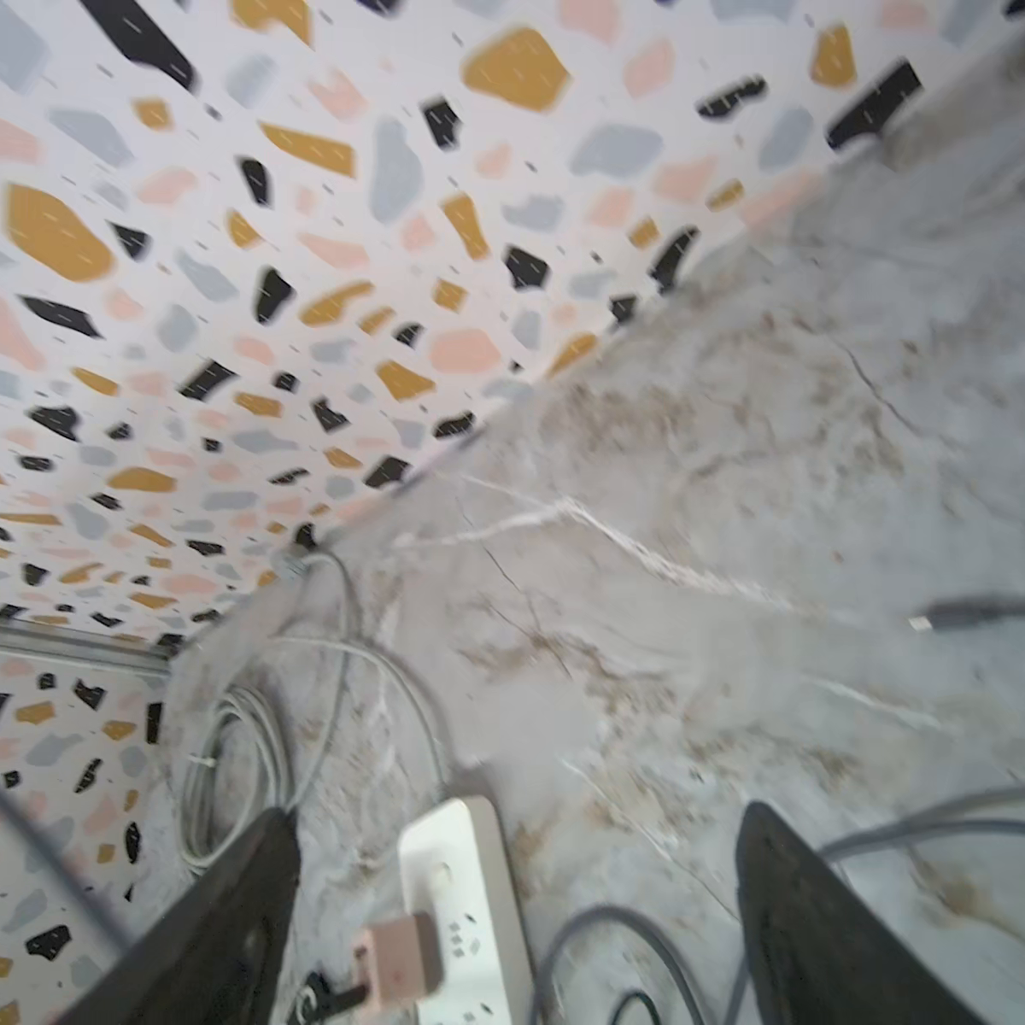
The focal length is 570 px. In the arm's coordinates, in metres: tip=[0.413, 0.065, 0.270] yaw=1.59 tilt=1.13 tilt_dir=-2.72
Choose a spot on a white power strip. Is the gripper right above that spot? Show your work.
White power strip: at (450, 852)
Where the gripper would land: (867, 854)
Offset right in the image ≈ -0.241 m
Offset up in the image ≈ 0.001 m
Image right, in the arm's axes = (cos(yaw), sin(yaw)) = (cos(1.59), sin(1.59)) = (-0.019, 1.000)
Image up, in the arm's axes = (-sin(yaw), cos(yaw)) = (-1.000, -0.019)
Move = offset right × image right + offset up × image up = -0.241 × (-0.019, 1.000) + 0.001 × (-1.000, -0.019) = (0.004, -0.241) m
Goal = tip + move = (0.413, 0.065) + (0.004, -0.241) = (0.417, -0.176) m
Length of the move = √(0.004² + (-0.241)²) = 0.241 m
Lined up (within 0.02 m)? 0.241 ≥ 0.02, so no
